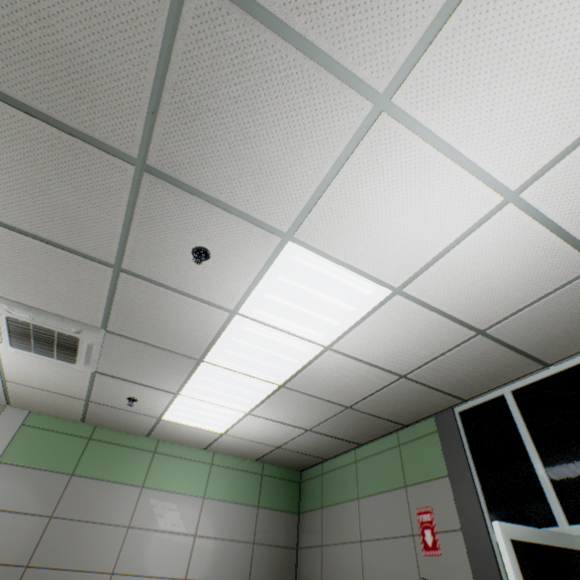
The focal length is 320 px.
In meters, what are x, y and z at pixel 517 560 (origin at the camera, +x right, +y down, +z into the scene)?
(1.57, 1.86, 2.19)

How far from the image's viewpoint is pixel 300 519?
19.5 ft

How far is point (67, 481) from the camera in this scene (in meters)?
4.77

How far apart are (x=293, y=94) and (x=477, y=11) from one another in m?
0.84

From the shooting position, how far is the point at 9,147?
6.21ft

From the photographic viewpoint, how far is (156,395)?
169 inches

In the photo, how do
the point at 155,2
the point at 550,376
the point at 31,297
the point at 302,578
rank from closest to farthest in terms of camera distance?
the point at 155,2, the point at 31,297, the point at 550,376, the point at 302,578

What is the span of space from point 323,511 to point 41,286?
5.33 m

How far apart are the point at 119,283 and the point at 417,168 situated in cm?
244

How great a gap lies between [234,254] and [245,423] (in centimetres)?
329

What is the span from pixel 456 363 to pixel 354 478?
9.71 feet

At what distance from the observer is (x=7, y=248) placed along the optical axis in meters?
2.51

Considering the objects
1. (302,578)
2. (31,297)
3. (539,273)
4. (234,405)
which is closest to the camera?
(539,273)

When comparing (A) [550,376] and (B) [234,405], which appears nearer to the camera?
(A) [550,376]

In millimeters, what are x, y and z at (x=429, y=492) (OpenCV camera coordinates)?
(1683, 2436, 3847)

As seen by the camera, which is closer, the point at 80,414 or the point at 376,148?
the point at 376,148

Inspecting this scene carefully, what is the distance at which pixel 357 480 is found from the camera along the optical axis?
4.99 meters

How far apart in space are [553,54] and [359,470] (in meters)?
5.35

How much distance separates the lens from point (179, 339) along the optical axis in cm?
327

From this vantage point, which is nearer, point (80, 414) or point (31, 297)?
point (31, 297)

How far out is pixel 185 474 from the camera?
5503 mm

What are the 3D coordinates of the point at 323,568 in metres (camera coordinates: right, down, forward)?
(0.51, 4.24, 4.96)

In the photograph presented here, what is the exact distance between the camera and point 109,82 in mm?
1588
